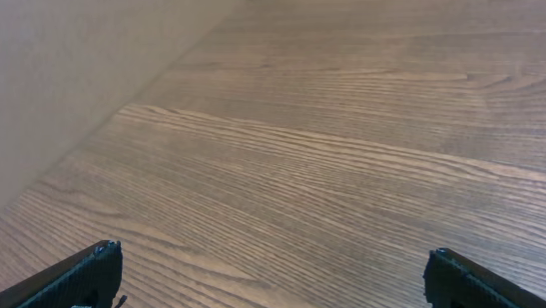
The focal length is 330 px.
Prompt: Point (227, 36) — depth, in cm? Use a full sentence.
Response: Point (227, 36) appears at a camera distance of 60.7 centimetres.

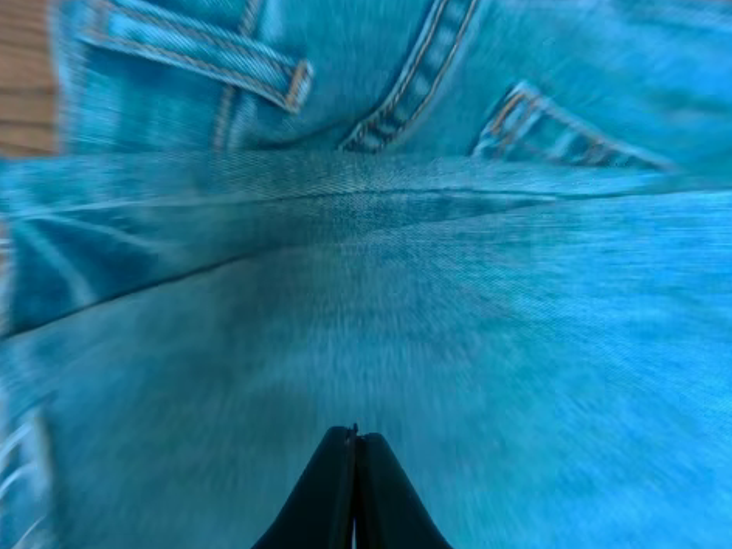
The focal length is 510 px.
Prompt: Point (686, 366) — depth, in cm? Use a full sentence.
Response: Point (686, 366) appears at a camera distance of 19.5 centimetres.

